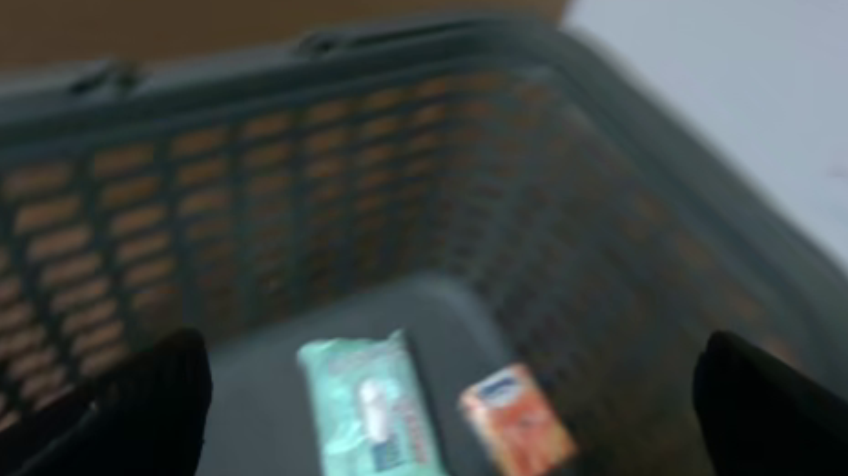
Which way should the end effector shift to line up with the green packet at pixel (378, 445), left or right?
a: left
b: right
a
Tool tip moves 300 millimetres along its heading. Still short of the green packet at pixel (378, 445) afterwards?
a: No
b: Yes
a
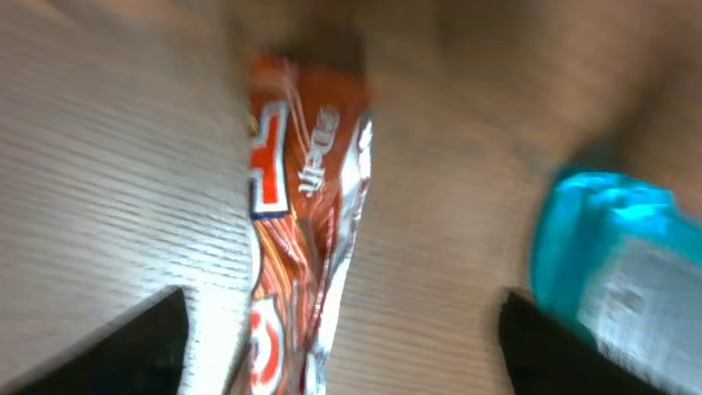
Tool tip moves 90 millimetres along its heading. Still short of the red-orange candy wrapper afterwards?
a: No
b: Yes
a
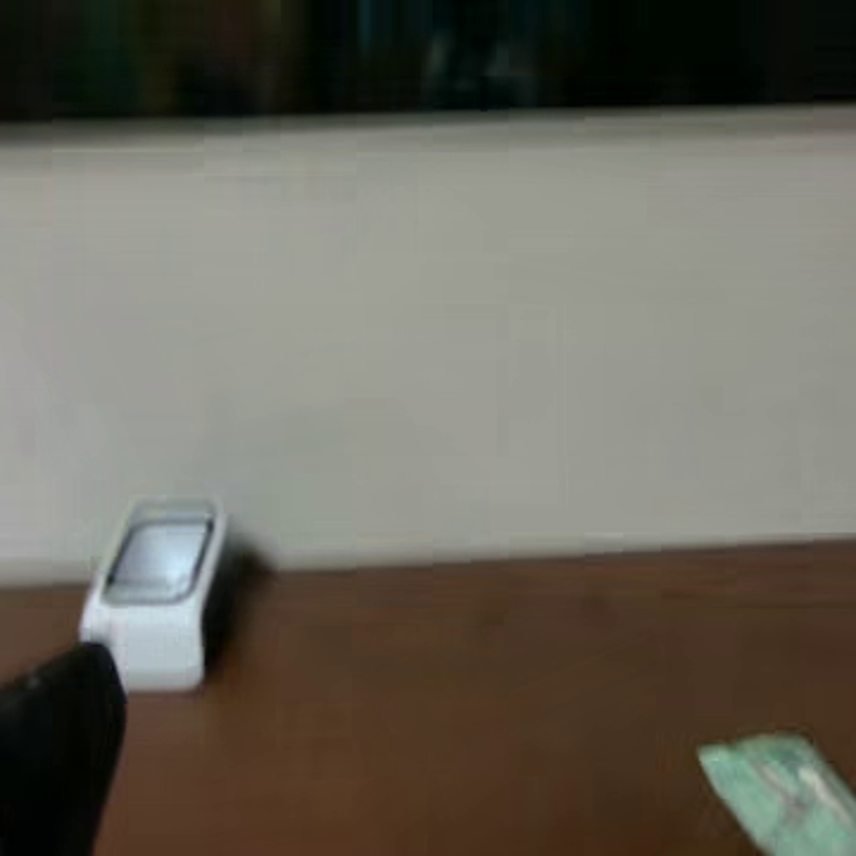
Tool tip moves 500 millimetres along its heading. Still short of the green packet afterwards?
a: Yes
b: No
b
